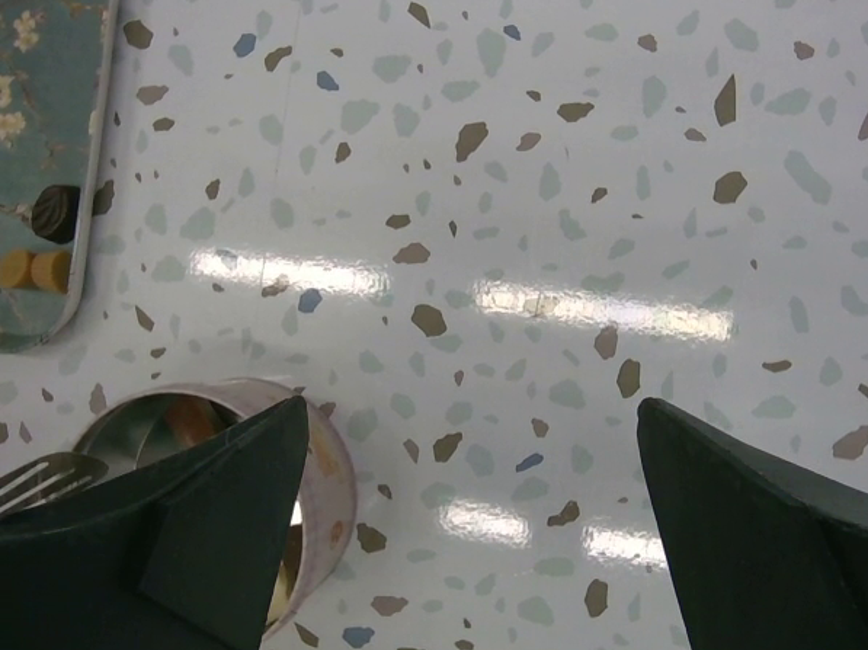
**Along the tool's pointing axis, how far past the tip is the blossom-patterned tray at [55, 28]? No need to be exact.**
29 cm

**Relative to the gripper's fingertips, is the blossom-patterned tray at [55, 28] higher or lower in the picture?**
Higher

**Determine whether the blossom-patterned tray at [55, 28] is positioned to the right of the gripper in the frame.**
No

